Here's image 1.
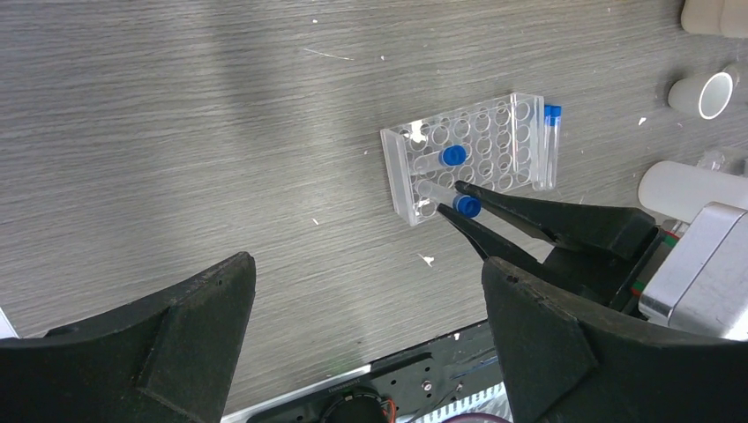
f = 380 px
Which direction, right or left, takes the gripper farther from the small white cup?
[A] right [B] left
[B]
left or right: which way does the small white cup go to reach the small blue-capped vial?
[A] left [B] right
[A]
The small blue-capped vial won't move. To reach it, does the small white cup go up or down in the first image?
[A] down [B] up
[A]
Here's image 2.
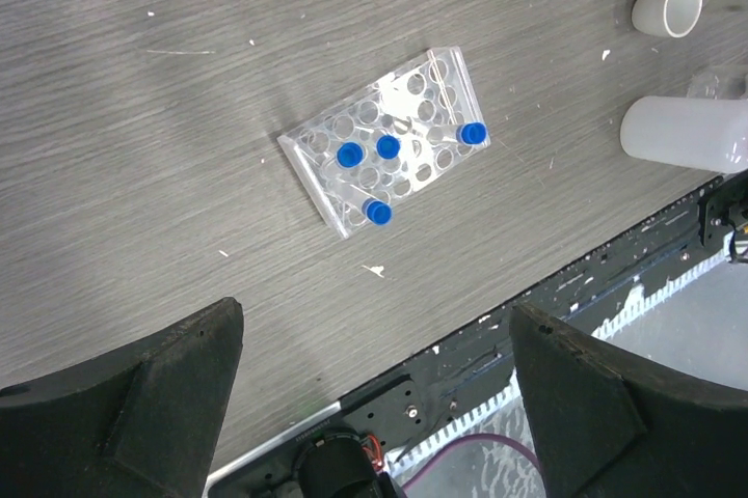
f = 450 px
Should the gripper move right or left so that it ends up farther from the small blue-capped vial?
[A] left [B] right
[B]
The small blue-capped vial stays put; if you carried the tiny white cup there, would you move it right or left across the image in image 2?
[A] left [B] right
[A]
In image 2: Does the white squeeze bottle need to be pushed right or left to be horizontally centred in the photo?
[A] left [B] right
[A]
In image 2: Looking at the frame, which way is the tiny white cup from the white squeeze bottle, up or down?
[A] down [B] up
[B]
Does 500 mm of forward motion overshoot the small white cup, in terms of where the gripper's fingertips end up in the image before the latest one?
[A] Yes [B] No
[A]
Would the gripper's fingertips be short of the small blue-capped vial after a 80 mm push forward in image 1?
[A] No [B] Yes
[B]
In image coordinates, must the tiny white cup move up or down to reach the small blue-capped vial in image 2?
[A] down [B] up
[A]
